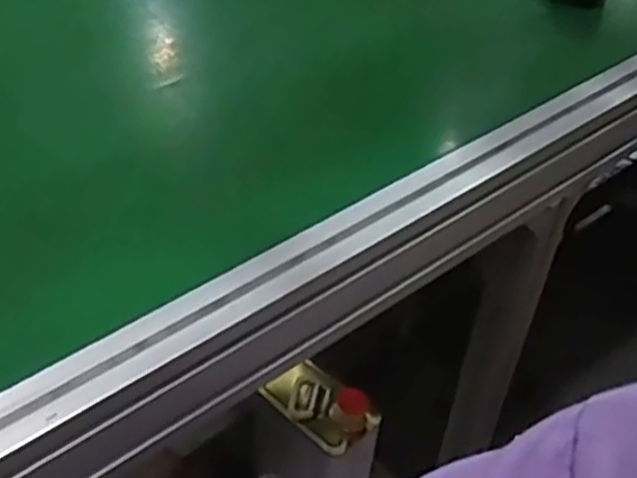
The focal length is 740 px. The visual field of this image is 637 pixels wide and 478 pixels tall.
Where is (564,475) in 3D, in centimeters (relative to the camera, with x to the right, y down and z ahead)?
(6.3, 6.2, 21.0)

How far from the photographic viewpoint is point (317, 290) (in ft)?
1.640

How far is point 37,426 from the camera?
1.294ft

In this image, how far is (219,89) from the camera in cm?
103.2

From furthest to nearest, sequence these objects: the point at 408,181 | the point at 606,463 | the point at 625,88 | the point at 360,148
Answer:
the point at 360,148, the point at 625,88, the point at 408,181, the point at 606,463

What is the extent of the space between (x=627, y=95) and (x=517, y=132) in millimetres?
120

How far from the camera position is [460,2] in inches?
35.60

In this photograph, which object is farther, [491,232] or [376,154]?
[376,154]

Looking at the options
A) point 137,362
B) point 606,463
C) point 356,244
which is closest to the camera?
point 606,463

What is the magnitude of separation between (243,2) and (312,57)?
117 mm

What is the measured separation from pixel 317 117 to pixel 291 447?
0.511m

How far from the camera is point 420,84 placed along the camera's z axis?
99.2 cm

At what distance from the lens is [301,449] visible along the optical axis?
1174 millimetres

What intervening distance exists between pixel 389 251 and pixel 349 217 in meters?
0.039

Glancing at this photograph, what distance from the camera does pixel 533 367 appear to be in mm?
1982

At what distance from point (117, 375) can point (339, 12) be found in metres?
0.658

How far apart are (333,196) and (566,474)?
902mm

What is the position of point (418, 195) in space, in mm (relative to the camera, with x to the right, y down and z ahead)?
(72, -33, 575)

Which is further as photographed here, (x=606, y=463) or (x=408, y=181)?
(x=408, y=181)

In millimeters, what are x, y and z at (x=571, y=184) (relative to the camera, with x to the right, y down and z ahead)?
(221, -50, 709)

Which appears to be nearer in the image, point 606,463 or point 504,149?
point 606,463

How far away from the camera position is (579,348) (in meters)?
1.830

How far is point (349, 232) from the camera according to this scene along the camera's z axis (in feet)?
1.781
